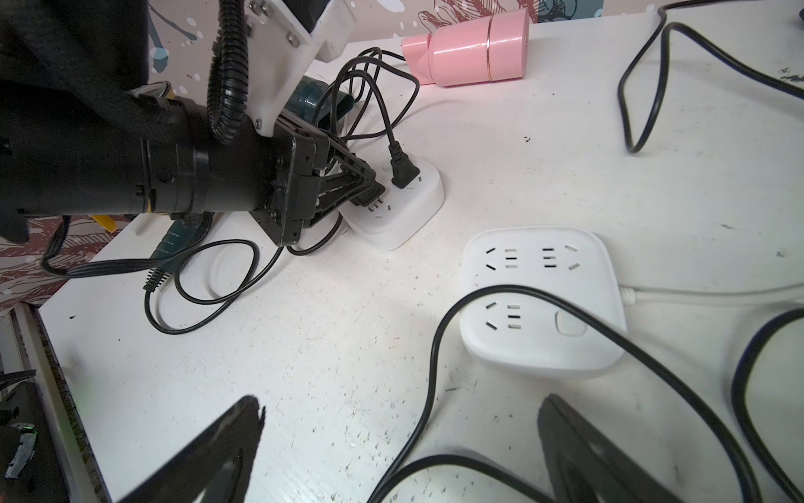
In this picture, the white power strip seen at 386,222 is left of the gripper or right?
left
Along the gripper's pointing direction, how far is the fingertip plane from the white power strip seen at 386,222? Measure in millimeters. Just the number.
183
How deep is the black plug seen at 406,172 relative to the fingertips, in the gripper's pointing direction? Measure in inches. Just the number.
8.5
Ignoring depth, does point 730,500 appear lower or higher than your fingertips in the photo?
lower
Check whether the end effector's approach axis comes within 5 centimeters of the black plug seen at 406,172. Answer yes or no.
yes
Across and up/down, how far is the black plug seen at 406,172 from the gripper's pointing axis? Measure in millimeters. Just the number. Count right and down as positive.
4, -27
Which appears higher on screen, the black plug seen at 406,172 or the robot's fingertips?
the black plug seen at 406,172
